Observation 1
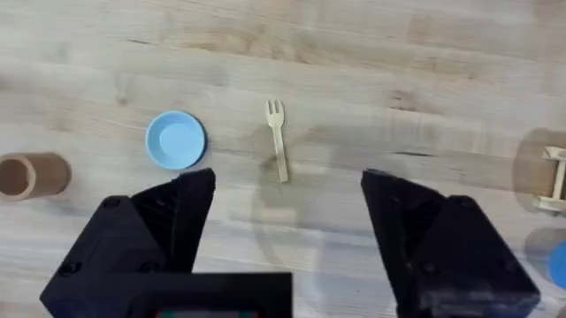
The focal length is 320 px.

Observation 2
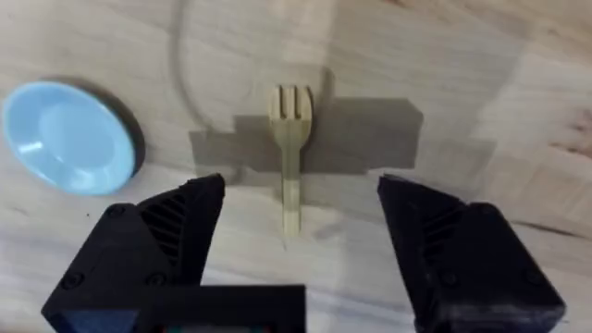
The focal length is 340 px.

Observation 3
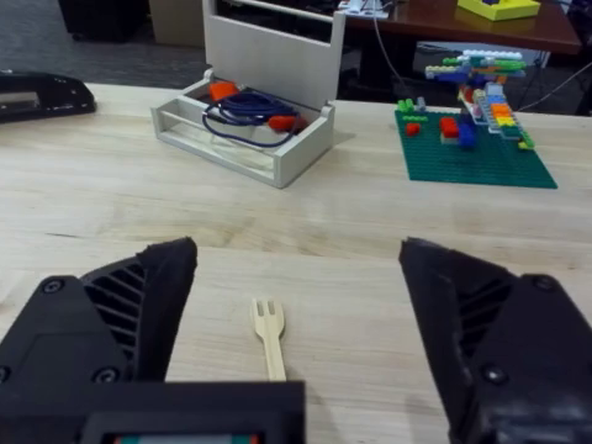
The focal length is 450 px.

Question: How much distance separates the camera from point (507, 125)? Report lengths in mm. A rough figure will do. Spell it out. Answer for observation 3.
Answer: four hundred fifty-eight millimetres

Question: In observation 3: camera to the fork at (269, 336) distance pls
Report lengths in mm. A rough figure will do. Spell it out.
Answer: three hundred thirty-one millimetres

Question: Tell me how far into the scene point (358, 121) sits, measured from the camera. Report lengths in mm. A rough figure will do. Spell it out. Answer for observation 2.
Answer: two hundred four millimetres

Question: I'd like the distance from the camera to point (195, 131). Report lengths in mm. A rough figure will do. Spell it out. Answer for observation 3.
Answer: five hundred thirty-two millimetres

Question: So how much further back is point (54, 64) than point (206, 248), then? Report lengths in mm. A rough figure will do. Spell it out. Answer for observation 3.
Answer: two thousand seven hundred forty-three millimetres

